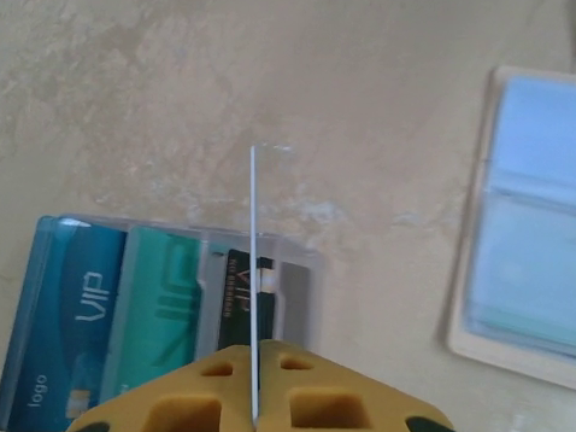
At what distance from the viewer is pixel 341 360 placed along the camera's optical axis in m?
0.239

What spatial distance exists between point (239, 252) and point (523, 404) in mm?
148

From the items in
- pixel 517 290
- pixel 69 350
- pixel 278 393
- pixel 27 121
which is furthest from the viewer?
pixel 27 121

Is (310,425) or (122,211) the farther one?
(122,211)

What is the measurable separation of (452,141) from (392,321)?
103mm

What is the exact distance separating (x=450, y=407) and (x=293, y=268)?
0.097 metres

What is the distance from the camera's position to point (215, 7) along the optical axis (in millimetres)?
304

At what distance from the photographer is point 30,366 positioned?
18.3 cm

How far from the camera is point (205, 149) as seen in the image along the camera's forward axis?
0.908ft

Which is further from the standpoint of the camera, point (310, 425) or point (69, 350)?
point (69, 350)

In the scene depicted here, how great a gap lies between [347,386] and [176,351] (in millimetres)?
147

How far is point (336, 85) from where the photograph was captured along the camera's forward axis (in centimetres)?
28.0

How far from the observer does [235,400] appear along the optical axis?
0.070m

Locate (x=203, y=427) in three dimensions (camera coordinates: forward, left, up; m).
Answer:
(0.073, 0.013, -0.032)

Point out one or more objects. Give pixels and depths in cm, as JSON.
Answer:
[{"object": "blue card", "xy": [68, 340], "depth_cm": 19.3}, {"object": "green card", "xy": [159, 321], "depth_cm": 20.5}]

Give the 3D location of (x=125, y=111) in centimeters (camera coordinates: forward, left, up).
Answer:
(28.9, 10.3, 6.6)

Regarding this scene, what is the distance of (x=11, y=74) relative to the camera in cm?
30.6

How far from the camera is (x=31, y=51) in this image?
31.0cm
